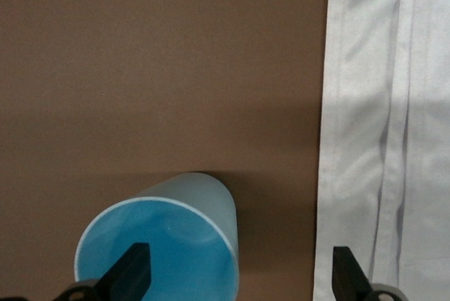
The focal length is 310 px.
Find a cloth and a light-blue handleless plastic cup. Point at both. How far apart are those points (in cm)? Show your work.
Cloth: pixel (418, 174), depth ≈ 21.4 cm
Light-blue handleless plastic cup: pixel (184, 215), depth ≈ 22.5 cm
Offset in the image plane ≈ 16.6 cm
Depth offset = 22.5 − 21.4 = 1.1 cm
Distance = √(offset in the image plane² + depth offset²) = √(16.6² + 1.1²) = 16.6 cm
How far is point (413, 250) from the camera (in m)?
0.223
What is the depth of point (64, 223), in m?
0.228
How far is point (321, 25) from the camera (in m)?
0.203
